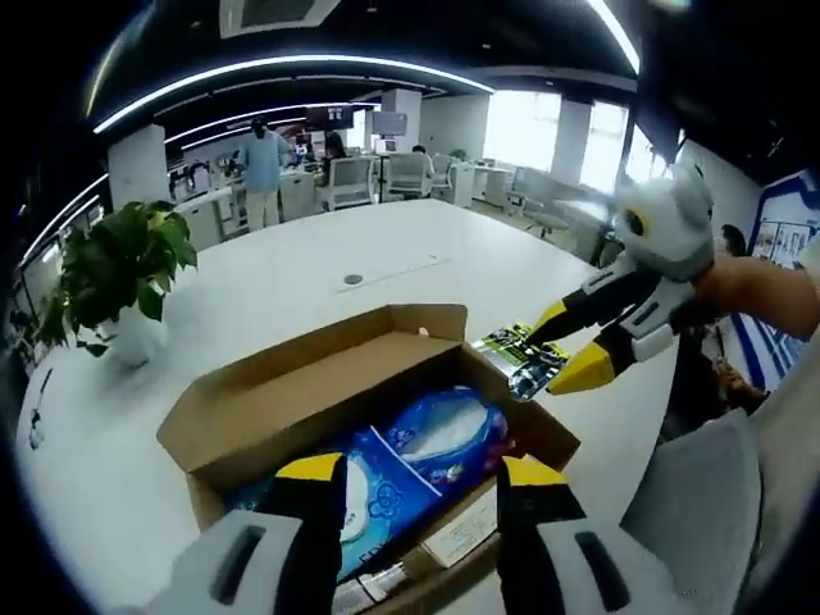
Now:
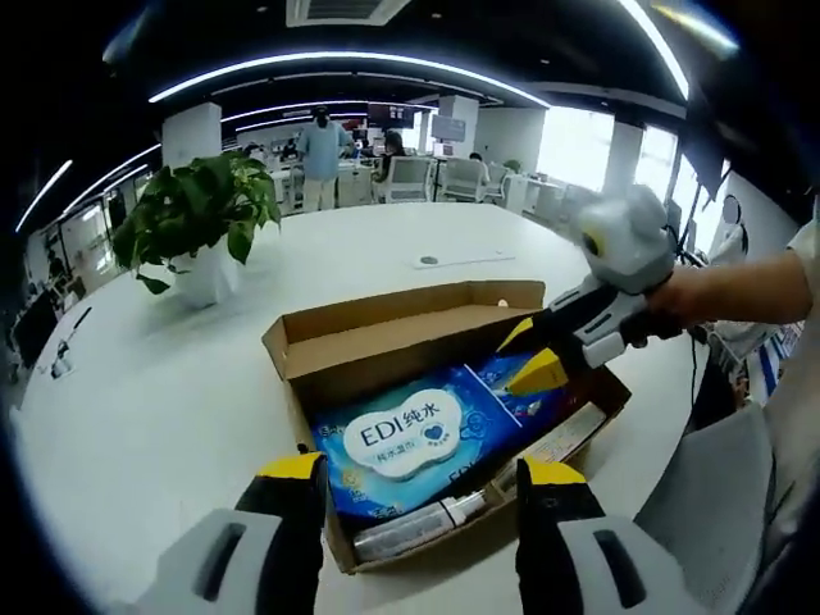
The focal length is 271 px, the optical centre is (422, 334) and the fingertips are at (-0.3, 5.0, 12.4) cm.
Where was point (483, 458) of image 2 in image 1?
[393, 538]
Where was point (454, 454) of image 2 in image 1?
[362, 534]
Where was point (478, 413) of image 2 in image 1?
[388, 483]
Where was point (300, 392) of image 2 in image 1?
[204, 479]
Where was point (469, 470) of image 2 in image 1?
[380, 551]
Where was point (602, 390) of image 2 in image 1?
[544, 439]
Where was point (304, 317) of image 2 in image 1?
[214, 377]
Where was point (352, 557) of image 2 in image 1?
out of view
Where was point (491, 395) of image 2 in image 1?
[400, 462]
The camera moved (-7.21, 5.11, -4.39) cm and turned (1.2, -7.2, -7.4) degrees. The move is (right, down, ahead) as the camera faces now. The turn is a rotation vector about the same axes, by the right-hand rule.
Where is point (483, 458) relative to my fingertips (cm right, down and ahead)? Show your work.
Same point in image 1: (393, 538)
Lens distortion: too large to triangulate
Estimated depth ≈ 20.8 cm
Right of the camera ≈ 5.2 cm
Down from the camera ≈ 10.5 cm
From the fingertips = (right, down, depth) - fingertips = (5.2, 10.5, 20.8) - (-0.3, 5.0, 12.4) = (5.5, 5.5, 8.4) cm
Would the fingertips close on that exact spot? no
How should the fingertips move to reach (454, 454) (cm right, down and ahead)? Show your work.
Same point in image 1: (362, 534)
Lens distortion: too large to triangulate
Estimated depth ≈ 20.9 cm
Right of the camera ≈ 2.7 cm
Down from the camera ≈ 10.0 cm
From the fingertips = (right, down, depth) - fingertips = (2.7, 10.0, 20.9) - (-0.3, 5.0, 12.4) = (3.0, 5.0, 8.5) cm
Would the fingertips close on that exact spot? no
